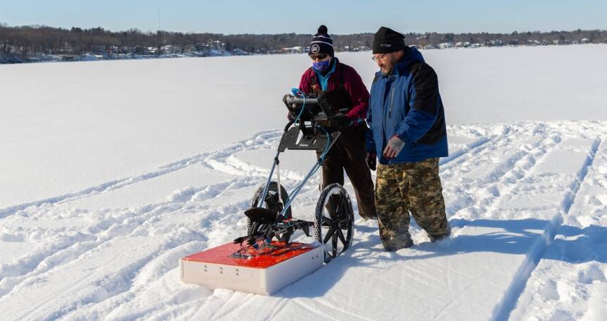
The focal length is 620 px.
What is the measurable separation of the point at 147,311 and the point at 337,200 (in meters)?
1.68

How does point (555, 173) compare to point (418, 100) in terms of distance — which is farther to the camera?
point (555, 173)

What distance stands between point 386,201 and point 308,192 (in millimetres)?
2145

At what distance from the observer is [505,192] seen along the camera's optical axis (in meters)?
6.42

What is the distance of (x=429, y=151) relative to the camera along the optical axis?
4332 millimetres

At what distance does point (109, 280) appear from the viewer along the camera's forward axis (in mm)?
4069

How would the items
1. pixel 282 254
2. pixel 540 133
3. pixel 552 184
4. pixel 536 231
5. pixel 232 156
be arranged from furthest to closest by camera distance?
pixel 540 133
pixel 232 156
pixel 552 184
pixel 536 231
pixel 282 254

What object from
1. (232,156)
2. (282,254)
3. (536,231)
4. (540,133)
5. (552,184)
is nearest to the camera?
(282,254)

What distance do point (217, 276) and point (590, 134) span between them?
27.8ft

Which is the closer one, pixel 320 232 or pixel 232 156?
pixel 320 232

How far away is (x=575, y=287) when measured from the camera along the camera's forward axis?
379cm

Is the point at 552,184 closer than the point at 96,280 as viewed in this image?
No

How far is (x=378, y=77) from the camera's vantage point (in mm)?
4477

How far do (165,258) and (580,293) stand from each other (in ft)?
9.07

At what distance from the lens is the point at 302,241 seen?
4.90 meters

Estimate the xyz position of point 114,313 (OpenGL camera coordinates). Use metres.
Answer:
(-1.08, -0.88, -3.53)

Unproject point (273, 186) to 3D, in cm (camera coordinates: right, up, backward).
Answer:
(-24, -21, -490)

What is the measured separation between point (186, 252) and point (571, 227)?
10.5 ft

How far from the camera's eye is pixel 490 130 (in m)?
10.8

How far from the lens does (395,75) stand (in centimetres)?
429

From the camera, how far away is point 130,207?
19.9 ft

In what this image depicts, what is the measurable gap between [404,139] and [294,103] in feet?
2.98

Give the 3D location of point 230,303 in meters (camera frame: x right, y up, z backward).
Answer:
(-0.43, -0.84, -3.64)
